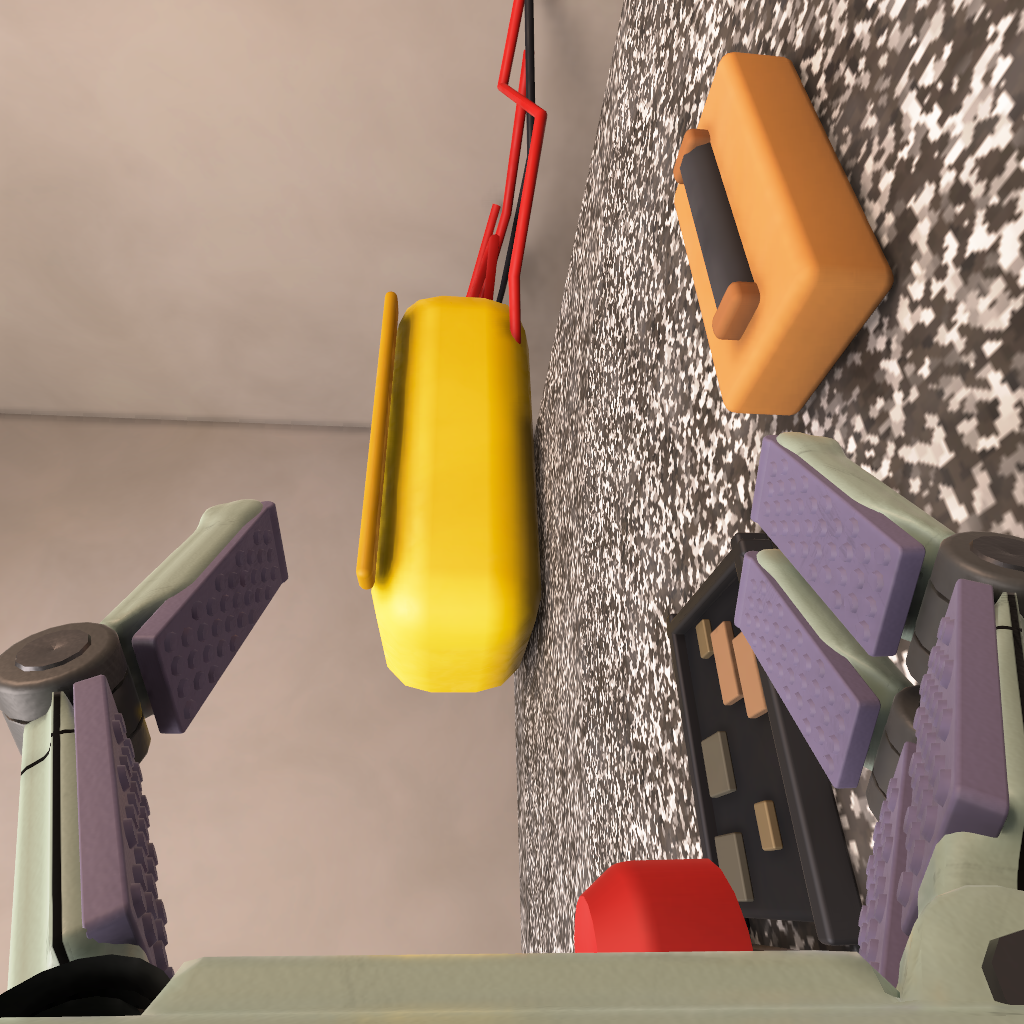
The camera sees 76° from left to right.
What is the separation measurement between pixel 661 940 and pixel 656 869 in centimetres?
1.5

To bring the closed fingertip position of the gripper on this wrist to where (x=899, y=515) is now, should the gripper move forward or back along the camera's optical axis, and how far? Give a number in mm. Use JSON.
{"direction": "back", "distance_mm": 37}

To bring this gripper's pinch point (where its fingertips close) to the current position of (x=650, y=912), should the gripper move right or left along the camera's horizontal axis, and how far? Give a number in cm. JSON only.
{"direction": "right", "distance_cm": 2.4}

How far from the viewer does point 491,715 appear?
1767mm

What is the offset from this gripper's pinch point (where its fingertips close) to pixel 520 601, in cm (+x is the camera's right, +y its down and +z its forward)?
(1.0, 10.5, 69.5)

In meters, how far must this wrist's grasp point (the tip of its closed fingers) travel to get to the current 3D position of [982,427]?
0.122

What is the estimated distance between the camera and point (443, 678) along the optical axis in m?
0.947

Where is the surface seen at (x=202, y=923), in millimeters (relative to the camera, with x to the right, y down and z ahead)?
(-699, 929, 1471)

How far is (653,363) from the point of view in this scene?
0.422 meters

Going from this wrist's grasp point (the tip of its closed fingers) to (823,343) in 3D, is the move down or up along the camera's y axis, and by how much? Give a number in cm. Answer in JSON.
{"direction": "up", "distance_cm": 6.3}

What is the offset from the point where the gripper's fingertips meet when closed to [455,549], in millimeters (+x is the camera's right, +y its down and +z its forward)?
(-72, 39, 696)

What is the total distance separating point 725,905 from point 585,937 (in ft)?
0.091

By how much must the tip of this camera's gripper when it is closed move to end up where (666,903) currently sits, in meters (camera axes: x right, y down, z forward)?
(0.027, 0.062, -0.013)

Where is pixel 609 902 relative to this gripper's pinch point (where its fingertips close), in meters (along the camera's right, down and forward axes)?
(0.018, 0.064, -0.009)

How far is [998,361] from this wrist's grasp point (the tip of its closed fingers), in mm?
126

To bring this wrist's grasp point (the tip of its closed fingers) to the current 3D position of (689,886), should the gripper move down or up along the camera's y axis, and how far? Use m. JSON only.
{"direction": "down", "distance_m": 0.061}

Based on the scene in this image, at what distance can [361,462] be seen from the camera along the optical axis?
2.141 m

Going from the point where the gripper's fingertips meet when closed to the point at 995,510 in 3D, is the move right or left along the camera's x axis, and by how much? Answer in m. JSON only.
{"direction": "right", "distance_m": 0.114}

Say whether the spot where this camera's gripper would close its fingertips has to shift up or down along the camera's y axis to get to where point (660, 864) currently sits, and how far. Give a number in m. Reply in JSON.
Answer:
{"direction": "down", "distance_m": 0.061}
